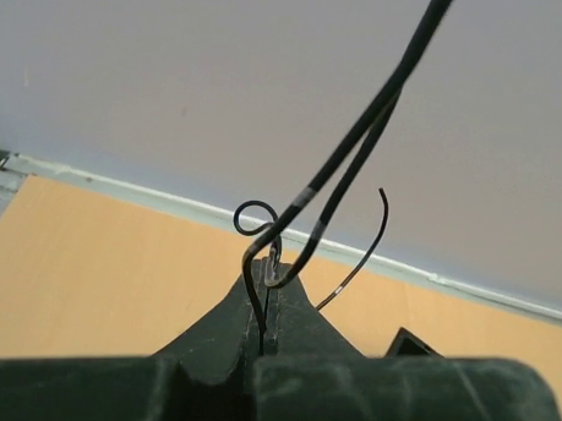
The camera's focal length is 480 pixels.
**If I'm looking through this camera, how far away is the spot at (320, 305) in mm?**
585 millimeters.

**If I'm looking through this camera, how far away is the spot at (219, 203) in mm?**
644 millimeters.

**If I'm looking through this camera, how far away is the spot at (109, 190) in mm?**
611 millimeters.

